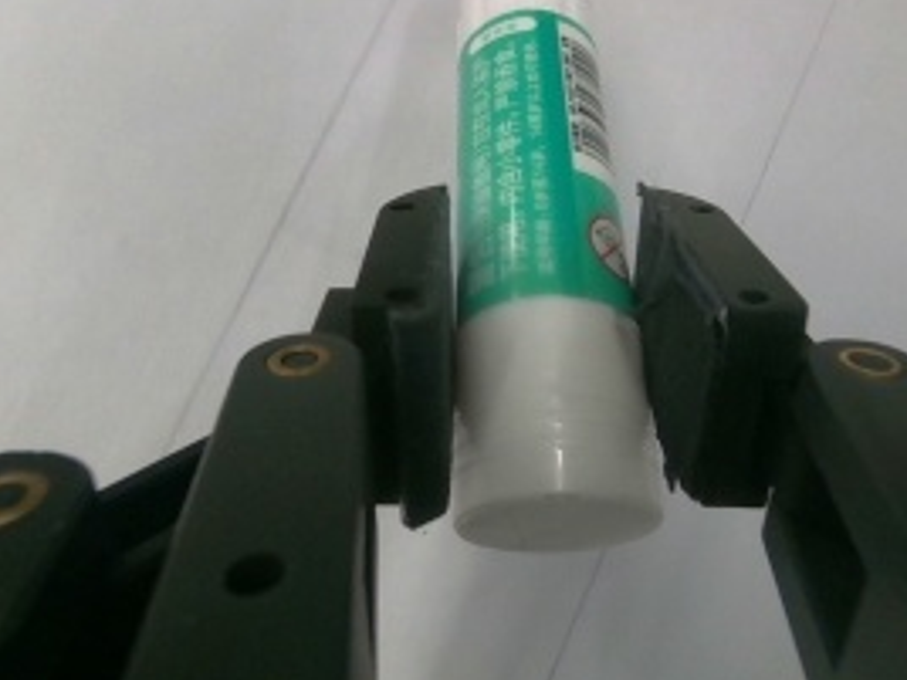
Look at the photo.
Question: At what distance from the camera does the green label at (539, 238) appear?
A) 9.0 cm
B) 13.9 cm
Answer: A

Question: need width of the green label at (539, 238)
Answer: 2.0 cm

